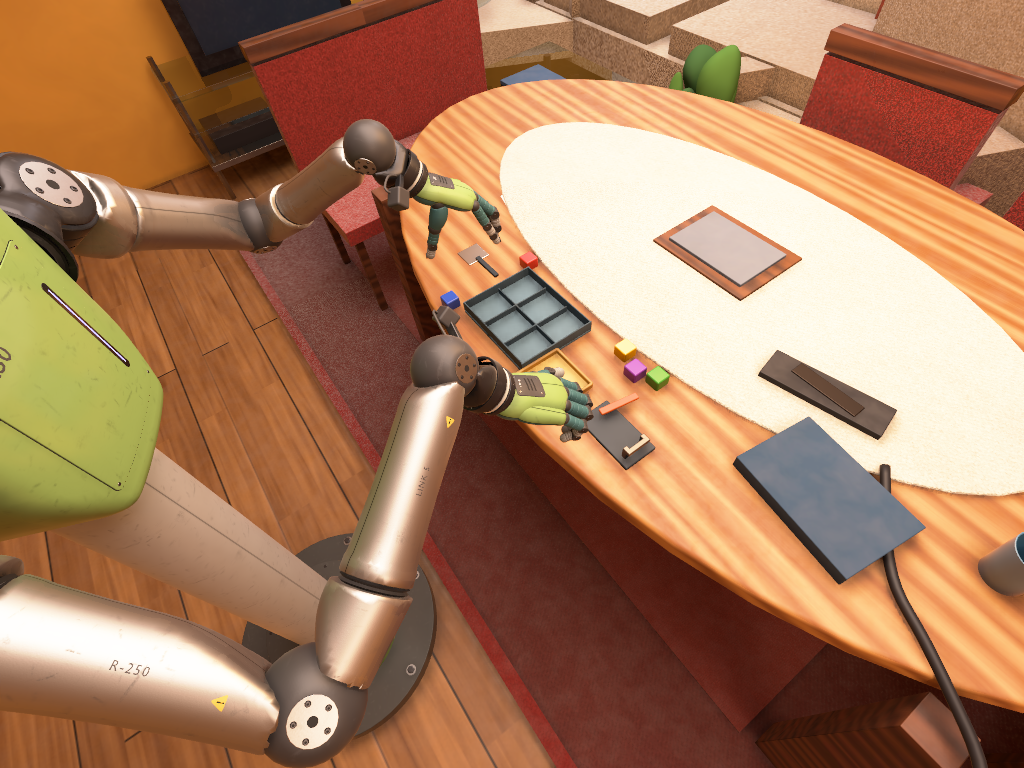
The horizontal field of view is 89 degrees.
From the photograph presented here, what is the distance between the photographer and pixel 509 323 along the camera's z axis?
113.2 centimetres

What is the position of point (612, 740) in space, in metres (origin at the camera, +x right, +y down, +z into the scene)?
(0.245, 0.869, 1.278)

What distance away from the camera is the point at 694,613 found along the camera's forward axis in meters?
1.42

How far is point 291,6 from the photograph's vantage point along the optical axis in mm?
2566

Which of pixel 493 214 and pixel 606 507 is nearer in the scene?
pixel 493 214

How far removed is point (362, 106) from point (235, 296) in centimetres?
101.9

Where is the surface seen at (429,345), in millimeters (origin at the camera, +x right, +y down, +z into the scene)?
(-85, -40, 539)

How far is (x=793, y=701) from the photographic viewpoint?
50.99 inches

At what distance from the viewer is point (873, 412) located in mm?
917

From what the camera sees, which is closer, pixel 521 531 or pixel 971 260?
pixel 971 260

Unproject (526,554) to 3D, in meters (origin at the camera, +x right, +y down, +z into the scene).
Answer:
(0.043, 0.507, 1.561)

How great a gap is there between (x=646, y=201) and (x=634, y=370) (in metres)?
0.56

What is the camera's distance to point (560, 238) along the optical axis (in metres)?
1.28

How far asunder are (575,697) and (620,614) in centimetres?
23.9

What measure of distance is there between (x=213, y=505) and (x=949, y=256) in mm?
1545

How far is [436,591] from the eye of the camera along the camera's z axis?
154.1 centimetres

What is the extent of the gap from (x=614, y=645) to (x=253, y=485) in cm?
127.4

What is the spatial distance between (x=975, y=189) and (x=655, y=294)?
1.40m

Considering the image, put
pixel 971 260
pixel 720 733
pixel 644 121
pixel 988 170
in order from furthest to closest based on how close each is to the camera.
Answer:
pixel 988 170 > pixel 644 121 > pixel 720 733 > pixel 971 260

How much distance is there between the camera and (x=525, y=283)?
3.935 ft

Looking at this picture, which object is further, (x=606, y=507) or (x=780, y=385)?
(x=606, y=507)

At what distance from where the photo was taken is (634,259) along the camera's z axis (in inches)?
47.81

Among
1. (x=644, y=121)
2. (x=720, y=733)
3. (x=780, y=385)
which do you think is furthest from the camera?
(x=644, y=121)
